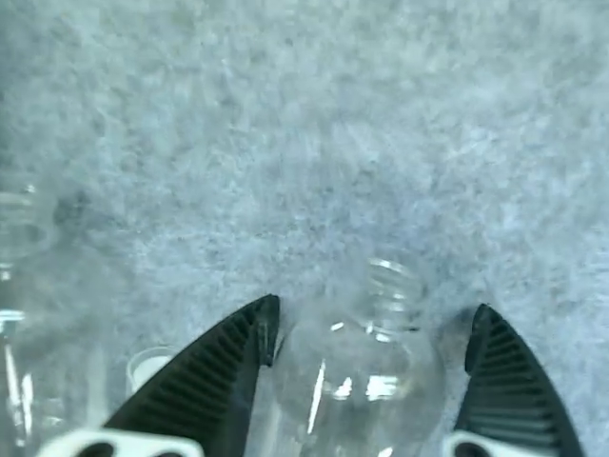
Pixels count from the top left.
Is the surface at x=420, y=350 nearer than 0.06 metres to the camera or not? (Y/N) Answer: N
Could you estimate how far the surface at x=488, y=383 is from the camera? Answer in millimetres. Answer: Roughly 91 millimetres.
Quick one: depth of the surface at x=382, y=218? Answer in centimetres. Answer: It's 11.2 centimetres away.
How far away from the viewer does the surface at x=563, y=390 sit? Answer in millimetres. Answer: Roughly 130 millimetres.
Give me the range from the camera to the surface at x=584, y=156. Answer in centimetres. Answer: The depth is 10.5 centimetres.
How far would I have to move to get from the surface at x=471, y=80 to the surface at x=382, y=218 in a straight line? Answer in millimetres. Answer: Estimated: 39 millimetres.
